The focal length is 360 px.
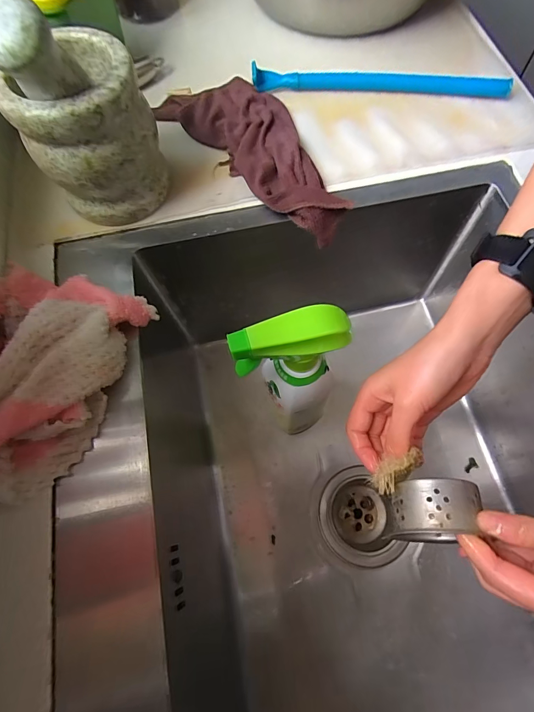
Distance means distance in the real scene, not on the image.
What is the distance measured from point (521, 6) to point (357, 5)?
1.042 m

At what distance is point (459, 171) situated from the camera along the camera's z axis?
1.182 ft

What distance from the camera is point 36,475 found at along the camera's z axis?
254 millimetres

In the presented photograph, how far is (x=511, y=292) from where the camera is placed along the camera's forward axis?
245mm

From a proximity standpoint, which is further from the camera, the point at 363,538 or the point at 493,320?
the point at 363,538

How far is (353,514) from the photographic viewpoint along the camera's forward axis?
0.465 m

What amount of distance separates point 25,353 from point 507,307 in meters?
0.337

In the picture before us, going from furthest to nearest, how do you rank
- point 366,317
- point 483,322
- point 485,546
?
point 366,317
point 483,322
point 485,546

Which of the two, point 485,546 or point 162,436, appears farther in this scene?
point 162,436

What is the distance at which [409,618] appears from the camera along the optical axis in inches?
14.12

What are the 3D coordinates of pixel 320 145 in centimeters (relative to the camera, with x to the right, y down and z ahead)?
(5.7, -21.8, 37.8)

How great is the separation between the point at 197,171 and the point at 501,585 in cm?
42.7

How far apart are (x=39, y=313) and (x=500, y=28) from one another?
4.864 ft

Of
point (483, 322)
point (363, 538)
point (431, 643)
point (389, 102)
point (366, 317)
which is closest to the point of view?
point (483, 322)

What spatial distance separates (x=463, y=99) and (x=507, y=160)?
9.4 cm

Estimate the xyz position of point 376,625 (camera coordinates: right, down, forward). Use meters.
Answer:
(0.116, 0.284, 0.359)

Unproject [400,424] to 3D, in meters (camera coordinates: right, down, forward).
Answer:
(0.100, 0.052, 0.259)

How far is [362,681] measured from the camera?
377mm

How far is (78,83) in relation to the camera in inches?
10.27

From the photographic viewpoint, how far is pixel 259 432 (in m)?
0.469

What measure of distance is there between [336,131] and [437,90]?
0.425ft

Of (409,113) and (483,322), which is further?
(409,113)

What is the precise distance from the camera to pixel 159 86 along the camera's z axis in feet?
1.430
